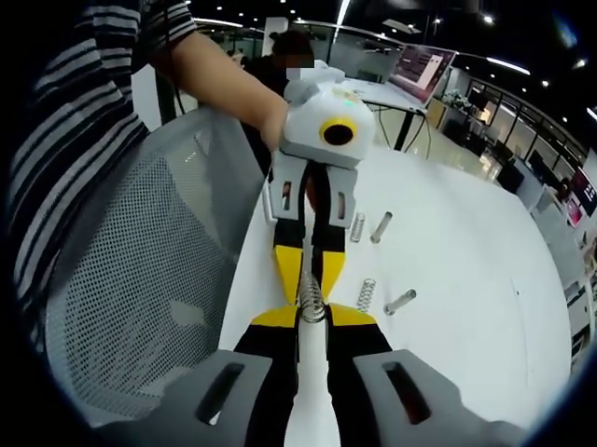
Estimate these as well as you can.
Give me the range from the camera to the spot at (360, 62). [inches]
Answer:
150.7
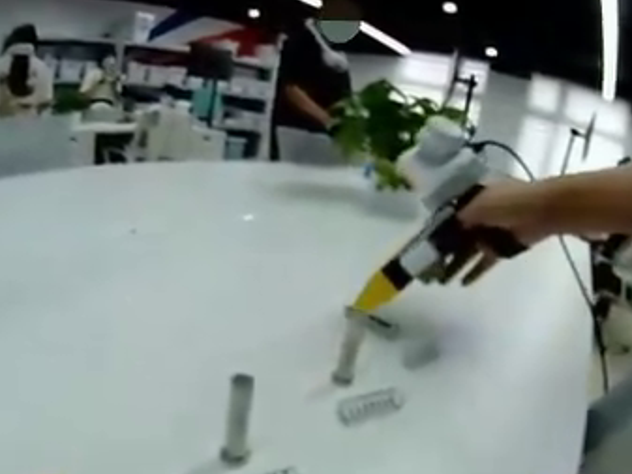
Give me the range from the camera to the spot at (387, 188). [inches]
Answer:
36.8
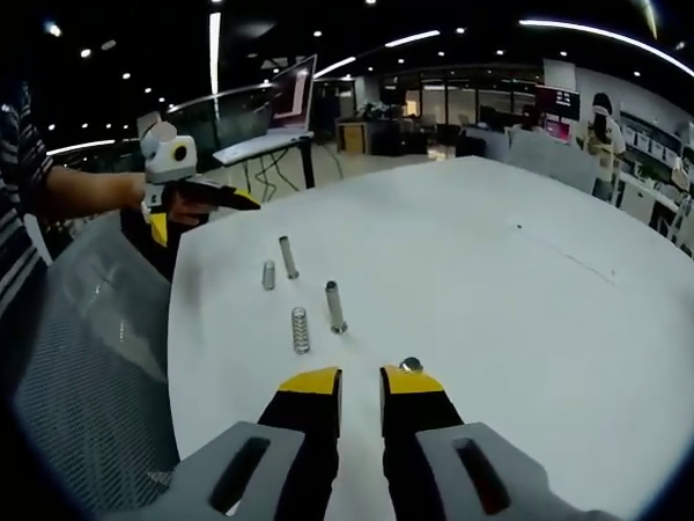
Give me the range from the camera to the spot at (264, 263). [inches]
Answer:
13.5
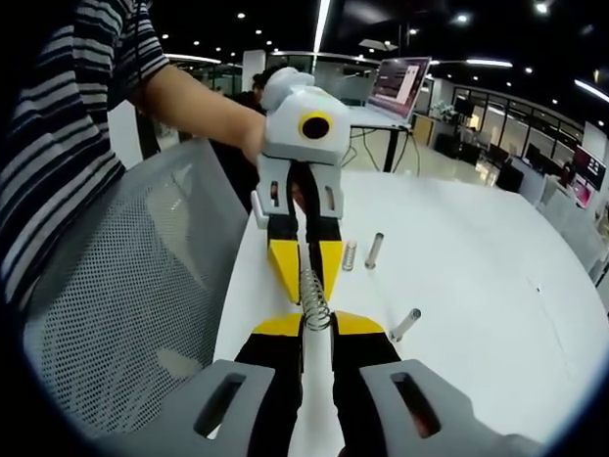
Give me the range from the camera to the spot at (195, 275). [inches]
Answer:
9.3
